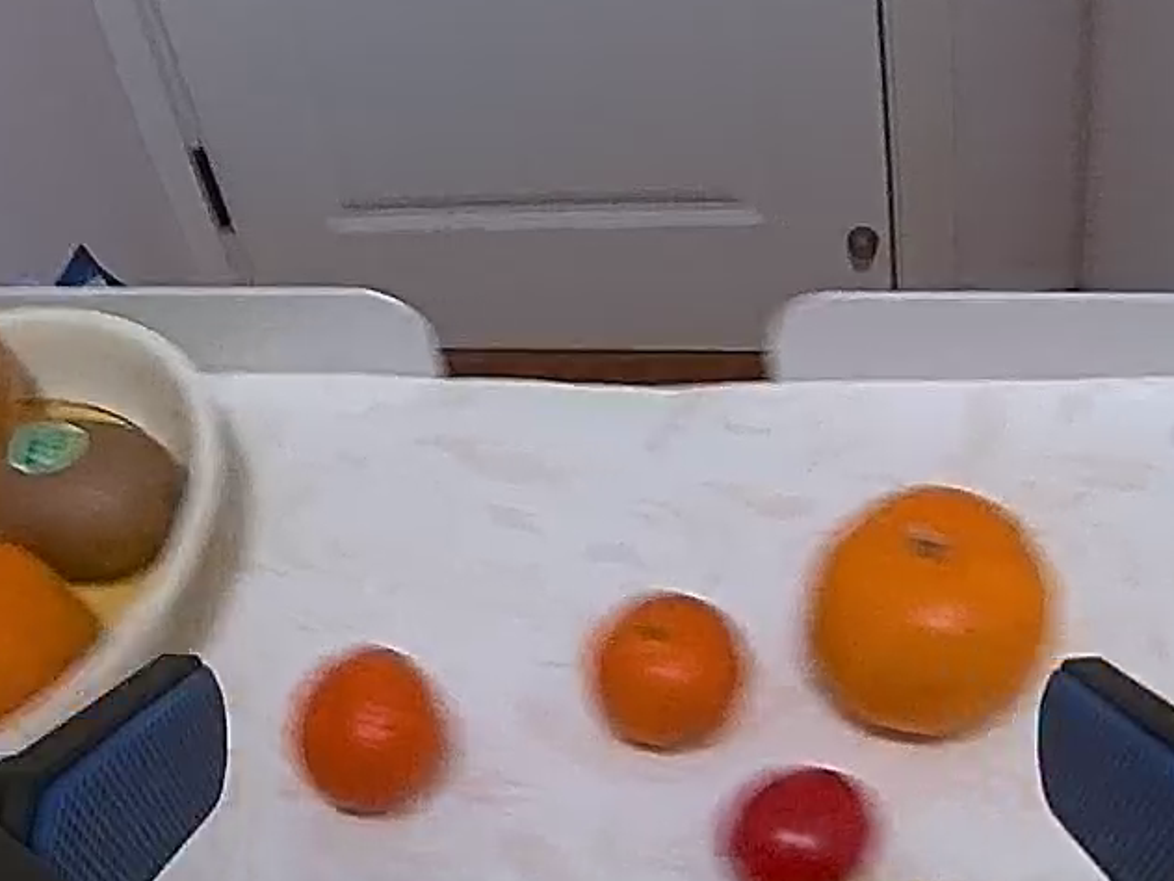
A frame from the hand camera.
Q1. If the robot picked up the orange fruit at pixel (929, 599) and carried it over to the cherry tomato at pixel (794, 842), would it move up or down in the image?
A1. down

Q2. Would the robot find the orange fruit at pixel (929, 599) too wide for its fingers, which open to 79mm?
A2. no

